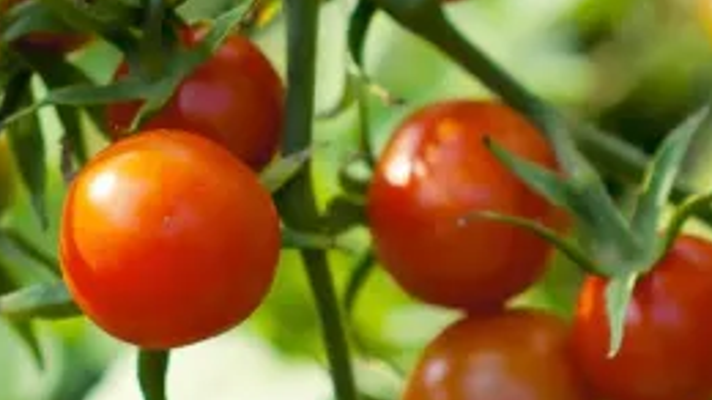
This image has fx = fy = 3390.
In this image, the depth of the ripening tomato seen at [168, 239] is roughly 377 millimetres.
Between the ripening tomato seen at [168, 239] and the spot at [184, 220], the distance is 3 millimetres.
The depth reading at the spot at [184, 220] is 377 millimetres.
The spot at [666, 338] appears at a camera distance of 410 millimetres.
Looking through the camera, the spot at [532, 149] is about 414 millimetres away.
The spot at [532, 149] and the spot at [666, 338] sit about 28 millimetres from each other.
